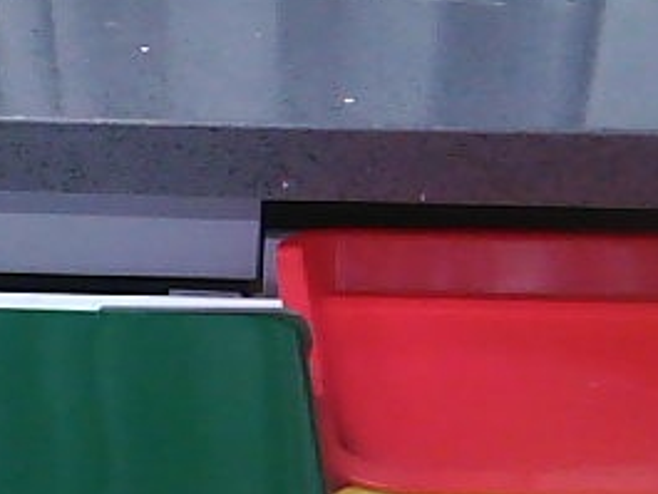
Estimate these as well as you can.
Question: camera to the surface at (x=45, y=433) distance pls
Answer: In this image, the depth of the surface at (x=45, y=433) is roughly 367 millimetres.

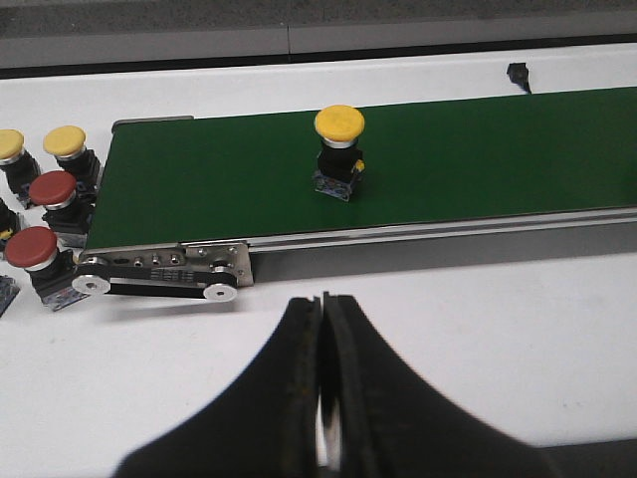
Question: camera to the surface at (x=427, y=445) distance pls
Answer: In this image, the depth of the surface at (x=427, y=445) is roughly 61 millimetres.

